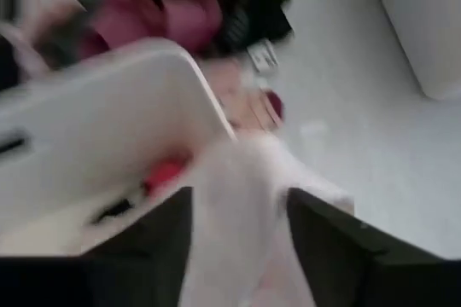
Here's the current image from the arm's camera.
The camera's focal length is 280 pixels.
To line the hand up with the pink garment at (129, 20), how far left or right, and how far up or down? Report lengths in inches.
left: 4.3; up: 3.4
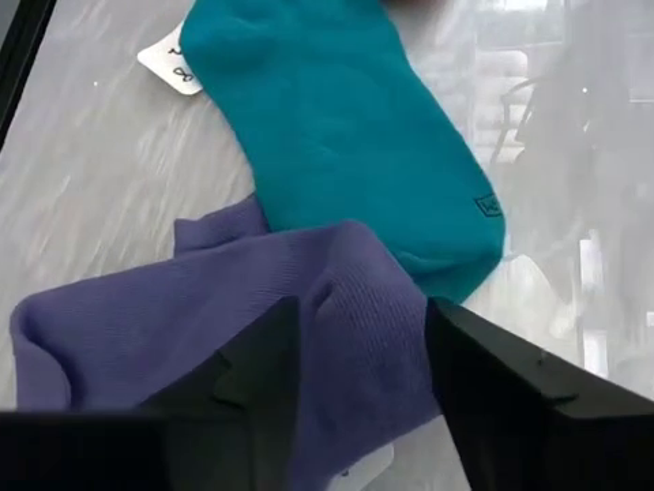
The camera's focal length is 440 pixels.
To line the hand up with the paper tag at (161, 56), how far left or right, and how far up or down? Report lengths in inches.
left: 3.3; up: 2.6
